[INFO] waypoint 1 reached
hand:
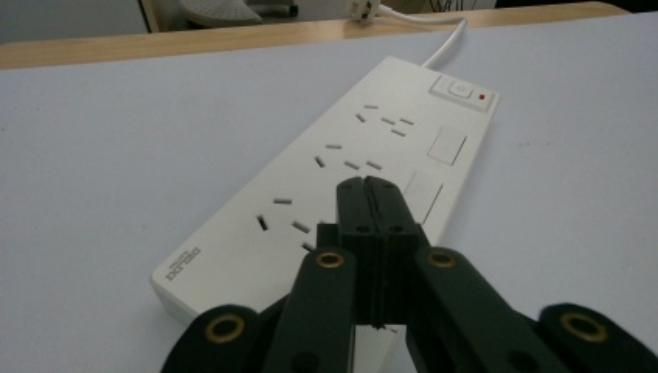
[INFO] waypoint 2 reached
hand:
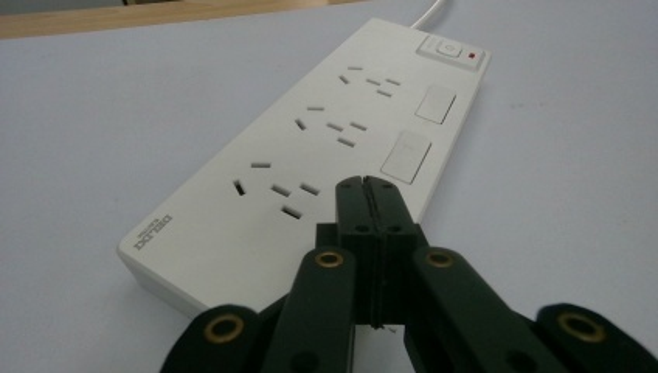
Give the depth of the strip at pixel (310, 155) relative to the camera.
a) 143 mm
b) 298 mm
a
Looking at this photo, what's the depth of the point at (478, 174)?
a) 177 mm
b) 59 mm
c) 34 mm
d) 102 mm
a
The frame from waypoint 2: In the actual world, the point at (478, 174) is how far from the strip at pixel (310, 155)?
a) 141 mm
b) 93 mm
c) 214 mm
b
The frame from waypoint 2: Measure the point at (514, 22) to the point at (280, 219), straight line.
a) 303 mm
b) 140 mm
a
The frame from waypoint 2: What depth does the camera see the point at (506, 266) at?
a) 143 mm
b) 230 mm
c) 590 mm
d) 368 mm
a
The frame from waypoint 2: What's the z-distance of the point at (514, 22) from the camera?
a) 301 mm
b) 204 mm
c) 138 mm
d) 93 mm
a
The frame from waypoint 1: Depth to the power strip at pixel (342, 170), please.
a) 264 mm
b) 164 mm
b
